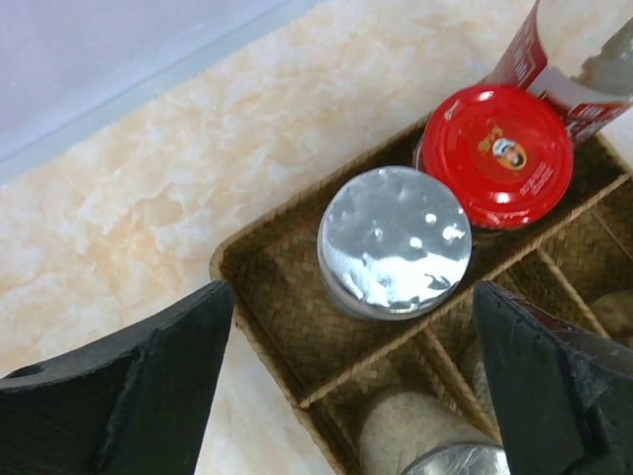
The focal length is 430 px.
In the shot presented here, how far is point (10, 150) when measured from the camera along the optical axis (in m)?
0.341

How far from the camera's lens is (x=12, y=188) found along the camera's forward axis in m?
0.333

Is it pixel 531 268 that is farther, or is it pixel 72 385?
pixel 531 268

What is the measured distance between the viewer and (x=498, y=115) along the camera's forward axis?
0.589 ft

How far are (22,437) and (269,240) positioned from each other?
0.804 feet

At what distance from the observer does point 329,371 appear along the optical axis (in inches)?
11.69

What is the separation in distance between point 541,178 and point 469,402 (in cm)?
13.4

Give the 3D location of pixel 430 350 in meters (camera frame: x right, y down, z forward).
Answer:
(0.070, 0.069, 0.255)

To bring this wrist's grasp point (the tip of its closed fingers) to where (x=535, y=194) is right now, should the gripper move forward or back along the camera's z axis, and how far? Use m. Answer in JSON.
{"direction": "forward", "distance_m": 0.024}

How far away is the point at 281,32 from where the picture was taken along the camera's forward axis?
349mm

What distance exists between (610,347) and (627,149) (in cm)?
31.1

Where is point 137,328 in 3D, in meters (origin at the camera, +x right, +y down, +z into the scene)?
(-0.041, 0.021, 0.103)

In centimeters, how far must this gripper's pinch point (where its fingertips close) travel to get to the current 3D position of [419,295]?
2.6

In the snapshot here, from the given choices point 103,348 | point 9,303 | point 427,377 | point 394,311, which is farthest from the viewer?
point 9,303

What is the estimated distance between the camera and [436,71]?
33.6 centimetres

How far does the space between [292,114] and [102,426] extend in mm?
289

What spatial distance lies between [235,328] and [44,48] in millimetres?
225

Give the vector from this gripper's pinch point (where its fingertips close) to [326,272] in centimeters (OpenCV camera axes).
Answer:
(-0.8, -0.6, 1.1)

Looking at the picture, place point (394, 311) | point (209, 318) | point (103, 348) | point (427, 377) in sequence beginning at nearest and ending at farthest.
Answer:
point (103, 348) < point (209, 318) < point (394, 311) < point (427, 377)

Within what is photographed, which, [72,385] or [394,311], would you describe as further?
[394,311]

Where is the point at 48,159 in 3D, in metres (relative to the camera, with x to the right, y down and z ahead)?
(-0.201, -0.058, 0.336)

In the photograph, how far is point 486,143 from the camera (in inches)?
6.98

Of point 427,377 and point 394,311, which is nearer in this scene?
point 394,311

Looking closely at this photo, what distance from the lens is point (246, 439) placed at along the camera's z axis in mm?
291

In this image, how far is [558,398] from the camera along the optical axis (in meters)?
0.085

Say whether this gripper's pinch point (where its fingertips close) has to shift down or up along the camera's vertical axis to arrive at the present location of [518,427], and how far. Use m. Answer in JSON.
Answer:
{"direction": "down", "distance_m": 0.030}

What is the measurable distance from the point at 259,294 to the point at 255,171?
9.2cm
